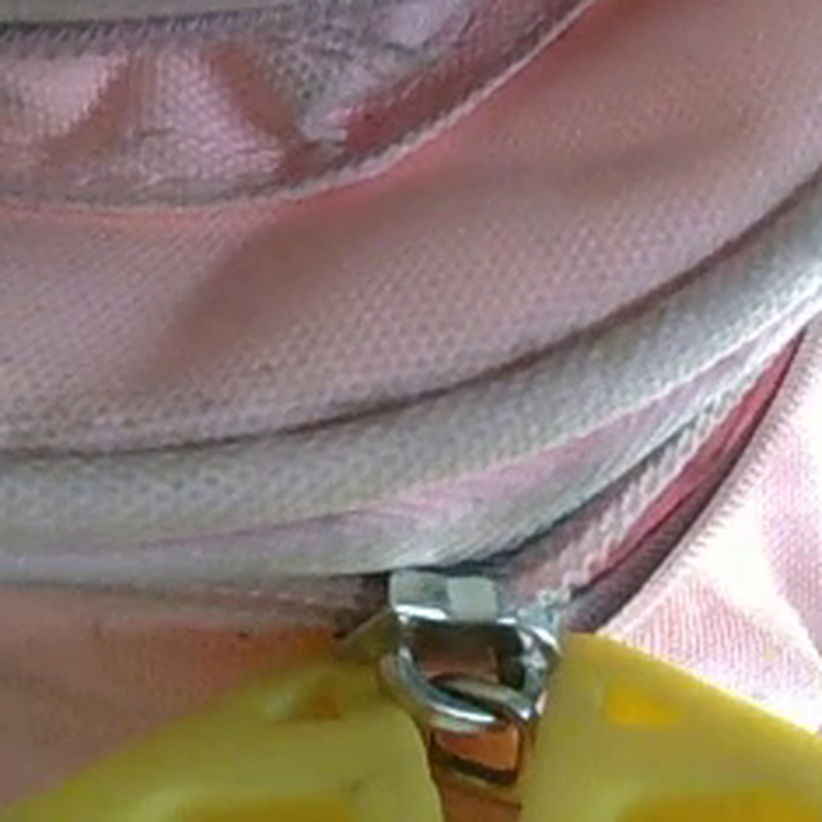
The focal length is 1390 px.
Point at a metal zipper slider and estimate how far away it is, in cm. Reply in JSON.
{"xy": [470, 659], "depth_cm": 8.7}
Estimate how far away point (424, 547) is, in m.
0.088
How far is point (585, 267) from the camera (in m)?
0.089
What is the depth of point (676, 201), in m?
0.092
